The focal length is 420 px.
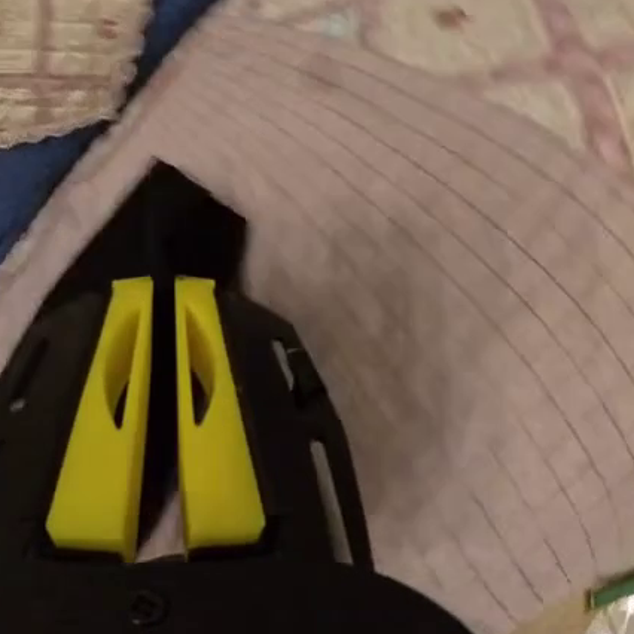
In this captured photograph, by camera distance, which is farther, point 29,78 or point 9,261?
point 9,261

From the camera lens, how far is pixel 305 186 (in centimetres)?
36.1

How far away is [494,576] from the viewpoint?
0.209 metres

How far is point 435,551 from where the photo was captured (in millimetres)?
226

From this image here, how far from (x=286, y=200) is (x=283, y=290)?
0.090 metres

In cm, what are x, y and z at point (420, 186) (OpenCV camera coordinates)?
(7.9, -9.2, 30.1)

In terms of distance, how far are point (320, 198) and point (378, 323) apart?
12.4cm

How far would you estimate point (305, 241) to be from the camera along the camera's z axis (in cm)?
34.3

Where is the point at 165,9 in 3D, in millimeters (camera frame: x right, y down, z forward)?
(-214, -506, 540)

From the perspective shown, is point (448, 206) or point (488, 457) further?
point (448, 206)

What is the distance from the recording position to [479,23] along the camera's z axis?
34.9 centimetres

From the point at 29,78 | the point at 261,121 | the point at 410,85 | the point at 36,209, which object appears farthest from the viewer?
the point at 36,209

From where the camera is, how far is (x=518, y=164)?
0.262m

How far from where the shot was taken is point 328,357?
297 millimetres

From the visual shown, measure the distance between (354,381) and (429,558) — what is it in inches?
4.72

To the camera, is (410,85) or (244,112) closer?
(410,85)

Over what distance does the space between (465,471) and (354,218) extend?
0.193 metres

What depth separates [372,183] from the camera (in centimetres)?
32.3

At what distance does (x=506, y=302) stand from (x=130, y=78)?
0.674 meters

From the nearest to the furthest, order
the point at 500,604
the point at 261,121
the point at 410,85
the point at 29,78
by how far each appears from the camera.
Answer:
the point at 500,604 < the point at 410,85 < the point at 261,121 < the point at 29,78

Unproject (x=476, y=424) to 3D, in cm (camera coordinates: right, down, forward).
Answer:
(9.5, 6.2, 24.0)

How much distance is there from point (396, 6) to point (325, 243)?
32.0 centimetres

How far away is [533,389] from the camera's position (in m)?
0.233
